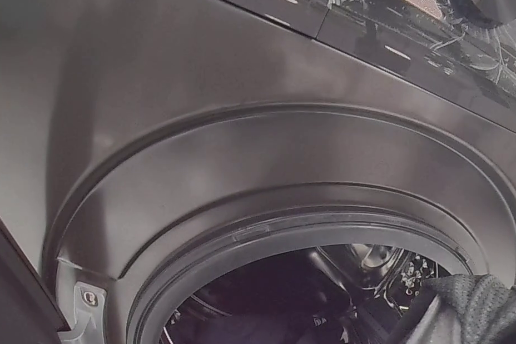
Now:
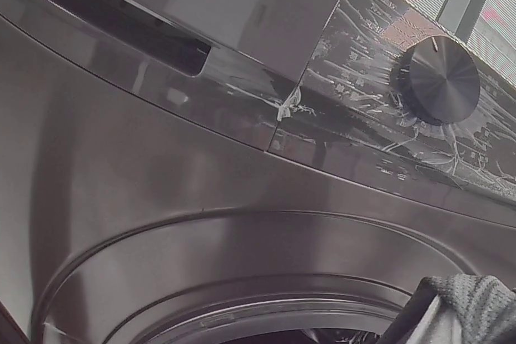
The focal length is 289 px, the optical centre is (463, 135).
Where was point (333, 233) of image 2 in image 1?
[378, 137]
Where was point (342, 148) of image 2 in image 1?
[390, 42]
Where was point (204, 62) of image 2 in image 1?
out of view
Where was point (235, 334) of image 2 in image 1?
[269, 251]
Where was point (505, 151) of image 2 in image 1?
out of view
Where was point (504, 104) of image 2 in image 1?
out of view
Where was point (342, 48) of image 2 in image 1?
out of view
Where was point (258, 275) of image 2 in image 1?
[297, 183]
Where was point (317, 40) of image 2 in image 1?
out of view
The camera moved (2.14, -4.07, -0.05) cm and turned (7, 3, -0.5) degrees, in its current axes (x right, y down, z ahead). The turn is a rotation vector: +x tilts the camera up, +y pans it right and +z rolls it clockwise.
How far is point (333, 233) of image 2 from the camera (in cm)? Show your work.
Match in image 1: (378, 137)
Lens distortion: too large to triangulate
Depth ≈ 16.9 cm
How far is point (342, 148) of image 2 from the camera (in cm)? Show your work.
Match in image 1: (390, 42)
Lens distortion: too large to triangulate
Depth ≈ 15.8 cm
